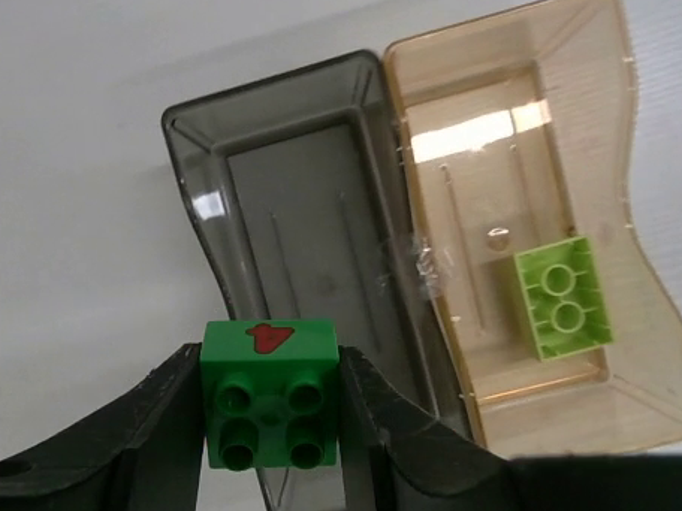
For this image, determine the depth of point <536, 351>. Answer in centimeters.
25 cm
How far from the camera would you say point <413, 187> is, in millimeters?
221 mm
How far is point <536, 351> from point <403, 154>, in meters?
0.11 m
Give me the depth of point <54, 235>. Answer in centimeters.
27 cm
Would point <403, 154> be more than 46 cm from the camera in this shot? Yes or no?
no
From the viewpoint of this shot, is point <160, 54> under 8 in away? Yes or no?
no
